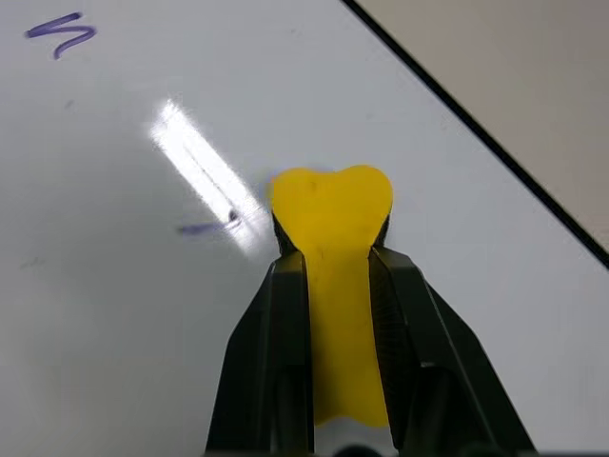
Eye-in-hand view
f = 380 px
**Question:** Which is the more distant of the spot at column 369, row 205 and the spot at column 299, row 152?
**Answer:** the spot at column 299, row 152

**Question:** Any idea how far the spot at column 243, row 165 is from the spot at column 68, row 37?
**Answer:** around 8.4 centimetres

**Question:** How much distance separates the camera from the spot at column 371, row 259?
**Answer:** around 9.6 centimetres

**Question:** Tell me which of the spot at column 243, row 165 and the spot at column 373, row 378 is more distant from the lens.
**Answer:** the spot at column 243, row 165

